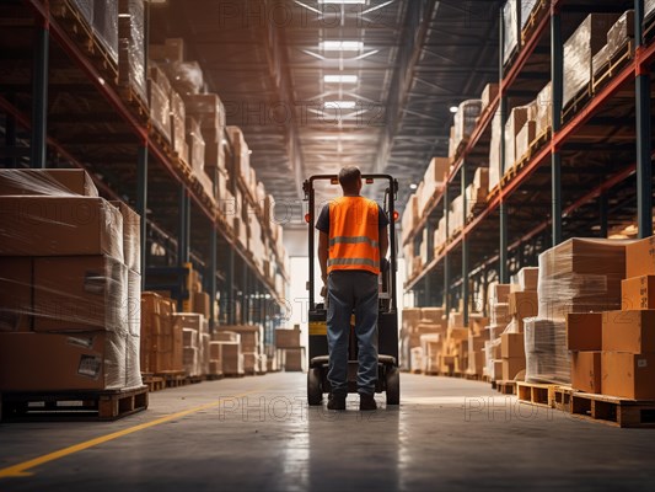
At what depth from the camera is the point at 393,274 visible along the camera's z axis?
7259mm

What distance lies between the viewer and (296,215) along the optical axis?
4440 cm

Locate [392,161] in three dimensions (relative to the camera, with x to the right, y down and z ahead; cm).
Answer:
(234, -302, 3260)

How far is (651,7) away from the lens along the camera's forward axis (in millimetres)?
9014

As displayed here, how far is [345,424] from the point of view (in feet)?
17.7

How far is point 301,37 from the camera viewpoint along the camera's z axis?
23.5 meters

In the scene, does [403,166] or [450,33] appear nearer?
[450,33]

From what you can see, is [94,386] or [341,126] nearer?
[94,386]

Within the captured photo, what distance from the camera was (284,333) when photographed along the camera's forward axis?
111ft

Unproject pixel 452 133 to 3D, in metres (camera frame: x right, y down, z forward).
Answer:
(3.05, -2.74, 22.13)

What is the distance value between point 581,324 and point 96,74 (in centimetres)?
662

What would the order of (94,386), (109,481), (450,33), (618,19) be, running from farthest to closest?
(450,33), (618,19), (94,386), (109,481)

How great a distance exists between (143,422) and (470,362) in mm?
12889

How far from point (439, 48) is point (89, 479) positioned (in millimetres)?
19865

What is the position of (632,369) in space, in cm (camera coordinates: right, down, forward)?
(195, 79, 578)

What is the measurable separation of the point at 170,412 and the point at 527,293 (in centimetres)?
573

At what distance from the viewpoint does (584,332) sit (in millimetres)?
6831

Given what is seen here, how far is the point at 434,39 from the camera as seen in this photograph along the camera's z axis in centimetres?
2133

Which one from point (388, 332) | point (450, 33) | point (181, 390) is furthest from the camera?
point (450, 33)

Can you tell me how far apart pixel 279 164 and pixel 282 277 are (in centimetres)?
992

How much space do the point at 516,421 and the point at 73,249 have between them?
10.3ft

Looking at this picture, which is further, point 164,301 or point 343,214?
point 164,301

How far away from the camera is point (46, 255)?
604cm
